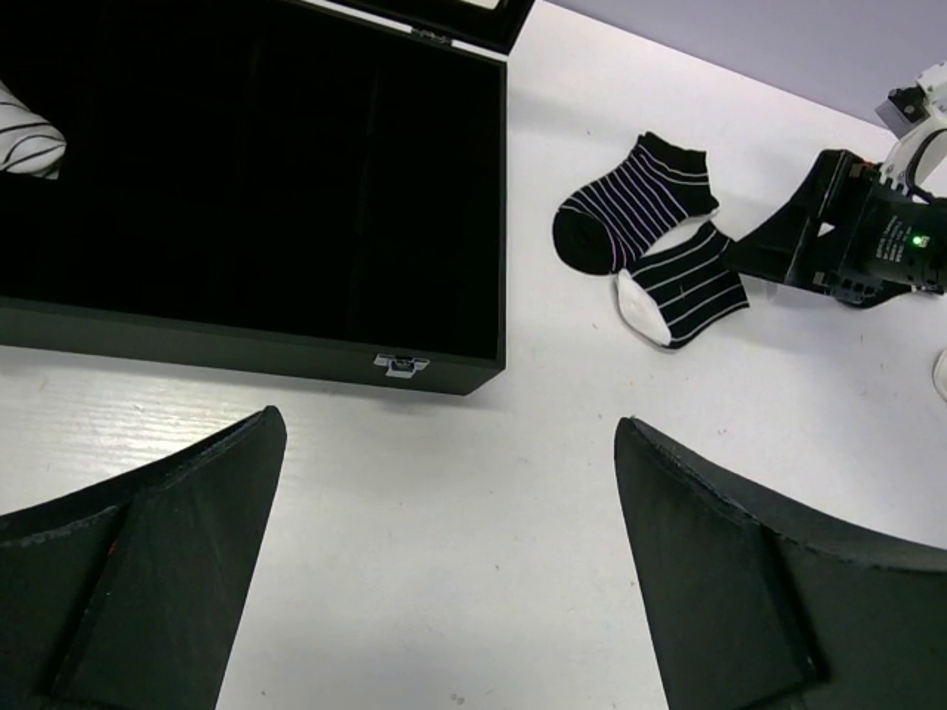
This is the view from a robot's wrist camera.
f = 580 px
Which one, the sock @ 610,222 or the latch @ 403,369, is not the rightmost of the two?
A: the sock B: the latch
B: the latch
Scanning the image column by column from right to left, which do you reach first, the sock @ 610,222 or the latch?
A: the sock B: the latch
A: the sock
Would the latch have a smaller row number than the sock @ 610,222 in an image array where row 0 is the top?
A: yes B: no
B: no
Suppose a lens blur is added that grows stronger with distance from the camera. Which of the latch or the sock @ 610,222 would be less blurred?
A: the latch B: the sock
A: the latch
